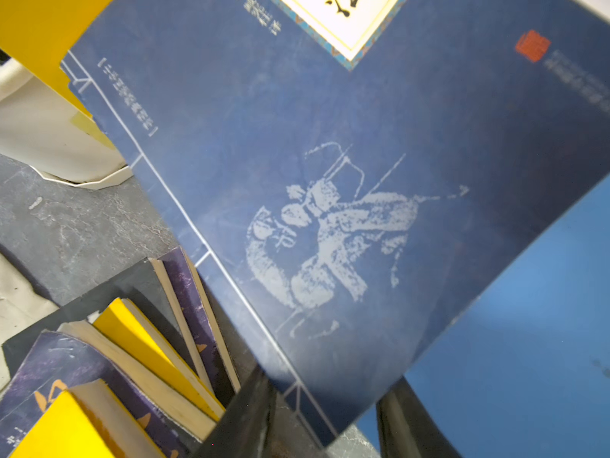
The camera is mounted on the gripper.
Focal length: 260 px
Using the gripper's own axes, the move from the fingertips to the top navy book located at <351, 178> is 1.1cm right, 6.0cm up and 2.4cm forward.
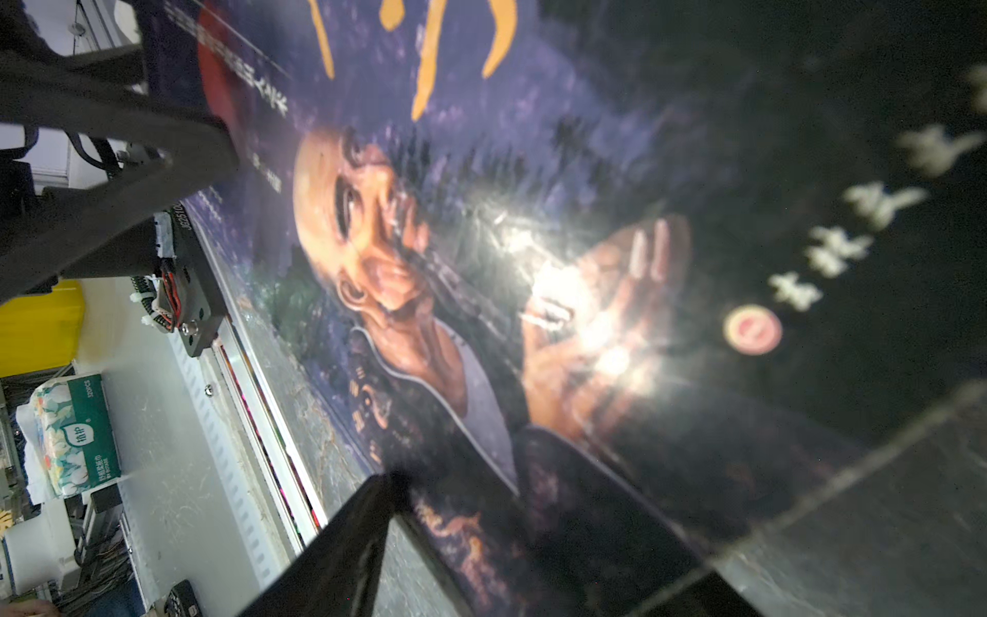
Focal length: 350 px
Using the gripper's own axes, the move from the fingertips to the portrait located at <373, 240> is 2.8cm left, 6.2cm up and 1.6cm forward.
